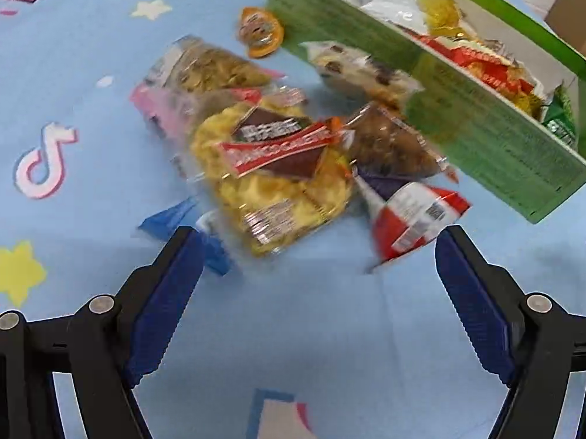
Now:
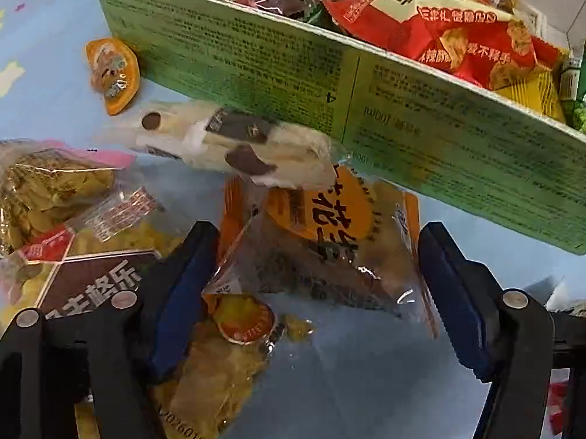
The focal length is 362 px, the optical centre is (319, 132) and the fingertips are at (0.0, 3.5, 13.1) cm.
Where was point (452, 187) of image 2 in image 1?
[460, 149]
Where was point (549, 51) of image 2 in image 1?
[528, 87]
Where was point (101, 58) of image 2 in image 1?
[252, 20]
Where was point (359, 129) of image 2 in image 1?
[416, 101]
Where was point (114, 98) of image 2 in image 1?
[258, 47]
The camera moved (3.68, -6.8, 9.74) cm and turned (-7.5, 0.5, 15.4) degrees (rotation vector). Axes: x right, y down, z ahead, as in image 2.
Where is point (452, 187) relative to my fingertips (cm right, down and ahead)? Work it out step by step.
Same point in image 1: (460, 149)
Lens distortion: small
Corrected for the turn = (460, 149) rotated by (7.5, -0.5, -15.4) degrees = (451, 64)
Disparity in y = 64 - 187 = -123 px
Pixels from centre = 64 - 132 = -68 px
Depth = (focal length * move down - pixels from centre * move ahead) / disparity = (362 * (-6.8) - (-68) * 9.74) / (-123) = (-2461.6 - (-662.32)) / (-123) = -1799.28 / (-123) = 14.6 cm
Right of the camera: about 5.7 cm
Down from the camera: about 2.3 cm
Offset = (right, down, depth) - fingertips = (5.7, 2.3, 14.6) - (0.0, 3.5, 13.1) = (5.7, -1.2, 1.5) cm
Between the fingers? no
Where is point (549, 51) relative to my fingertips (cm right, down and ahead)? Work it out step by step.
Same point in image 1: (528, 87)
Lens distortion: too large to triangulate
Estimated depth: about 13.6 cm
Right of the camera: about 10.3 cm
Down from the camera: about -3.7 cm
Offset = (right, down, depth) - fingertips = (10.3, -3.7, 13.6) - (0.0, 3.5, 13.1) = (10.3, -7.2, 0.5) cm
Between the fingers? no
